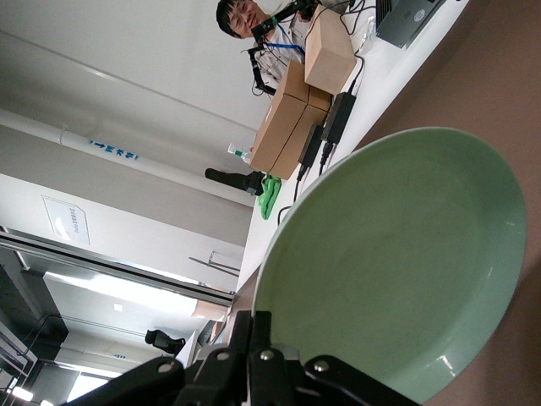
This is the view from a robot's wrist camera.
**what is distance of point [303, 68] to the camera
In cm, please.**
88.8 centimetres.

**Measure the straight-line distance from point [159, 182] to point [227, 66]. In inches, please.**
40.6 inches.

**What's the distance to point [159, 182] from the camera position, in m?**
2.543 metres.

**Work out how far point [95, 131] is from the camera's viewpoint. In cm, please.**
249.5 centimetres.

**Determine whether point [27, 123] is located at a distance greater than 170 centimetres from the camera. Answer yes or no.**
Yes.

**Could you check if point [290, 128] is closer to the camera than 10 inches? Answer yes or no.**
No.

